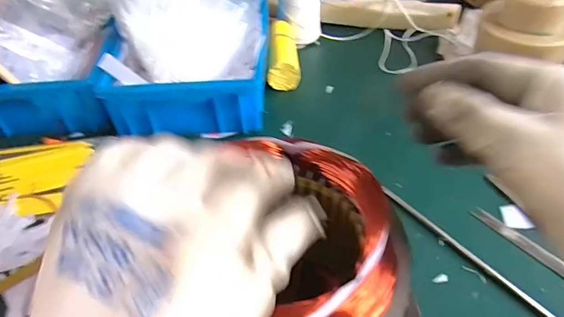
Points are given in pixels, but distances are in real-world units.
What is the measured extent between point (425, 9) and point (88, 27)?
1.682 feet

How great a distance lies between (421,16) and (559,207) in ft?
1.778

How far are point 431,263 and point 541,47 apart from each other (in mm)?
310

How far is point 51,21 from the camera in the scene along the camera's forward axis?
0.629 meters

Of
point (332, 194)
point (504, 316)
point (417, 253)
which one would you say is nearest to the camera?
point (332, 194)

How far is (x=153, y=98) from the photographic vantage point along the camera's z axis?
51.1cm

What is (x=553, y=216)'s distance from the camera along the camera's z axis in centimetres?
19.5

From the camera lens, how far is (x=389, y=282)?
0.223 metres

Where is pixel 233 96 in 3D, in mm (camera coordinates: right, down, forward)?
(-57, -73, 499)

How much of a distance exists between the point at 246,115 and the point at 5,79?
0.300 metres

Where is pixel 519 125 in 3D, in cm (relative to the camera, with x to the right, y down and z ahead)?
(11.0, -1.5, 19.8)

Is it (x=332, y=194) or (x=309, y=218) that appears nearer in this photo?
(x=309, y=218)

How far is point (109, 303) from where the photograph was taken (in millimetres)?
143

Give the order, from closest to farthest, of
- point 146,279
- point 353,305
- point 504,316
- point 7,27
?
point 146,279
point 353,305
point 504,316
point 7,27

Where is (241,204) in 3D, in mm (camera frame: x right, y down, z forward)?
(-16, 18, 163)

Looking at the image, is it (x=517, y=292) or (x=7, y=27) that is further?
(x=7, y=27)

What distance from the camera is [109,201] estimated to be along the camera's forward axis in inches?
6.16

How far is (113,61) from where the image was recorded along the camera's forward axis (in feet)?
1.642

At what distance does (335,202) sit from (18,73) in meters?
0.481

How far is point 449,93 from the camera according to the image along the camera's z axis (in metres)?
0.223

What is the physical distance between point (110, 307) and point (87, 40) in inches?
21.97

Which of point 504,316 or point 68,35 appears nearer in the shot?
point 504,316

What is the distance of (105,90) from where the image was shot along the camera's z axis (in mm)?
496
